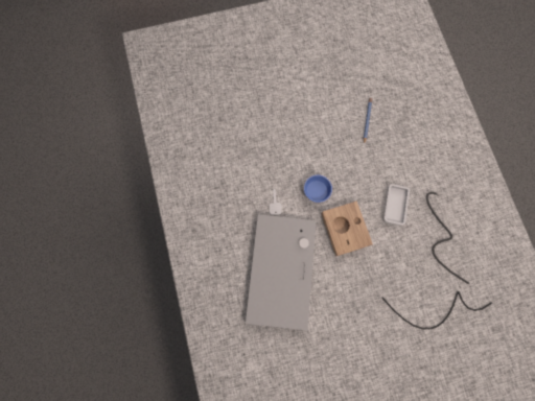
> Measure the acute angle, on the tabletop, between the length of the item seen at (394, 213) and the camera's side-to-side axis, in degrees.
78°
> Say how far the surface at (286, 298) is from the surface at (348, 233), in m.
0.18 metres
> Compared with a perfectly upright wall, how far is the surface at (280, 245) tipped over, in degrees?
90°
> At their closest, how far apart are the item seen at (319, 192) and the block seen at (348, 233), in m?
0.02 metres
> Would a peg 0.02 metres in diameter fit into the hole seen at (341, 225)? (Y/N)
Y
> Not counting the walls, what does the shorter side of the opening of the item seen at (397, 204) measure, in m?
0.04 metres
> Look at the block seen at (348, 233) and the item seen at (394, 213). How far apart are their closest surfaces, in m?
0.04 metres
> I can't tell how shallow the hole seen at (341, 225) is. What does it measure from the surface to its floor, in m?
0.02 metres
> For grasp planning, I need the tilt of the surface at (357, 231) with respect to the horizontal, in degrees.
0°
